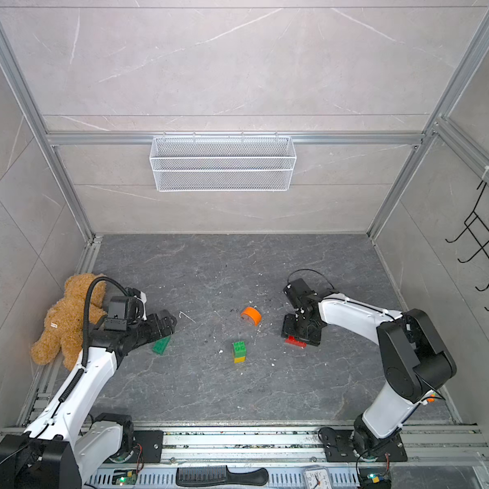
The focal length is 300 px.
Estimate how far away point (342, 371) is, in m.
0.88
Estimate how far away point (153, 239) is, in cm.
122.0
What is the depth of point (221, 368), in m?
0.88
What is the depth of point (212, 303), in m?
1.03
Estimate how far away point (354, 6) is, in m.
0.70
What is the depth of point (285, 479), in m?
0.71
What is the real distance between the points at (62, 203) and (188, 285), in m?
0.55
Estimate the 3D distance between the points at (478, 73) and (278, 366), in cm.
96.2
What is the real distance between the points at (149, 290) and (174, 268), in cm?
12.8
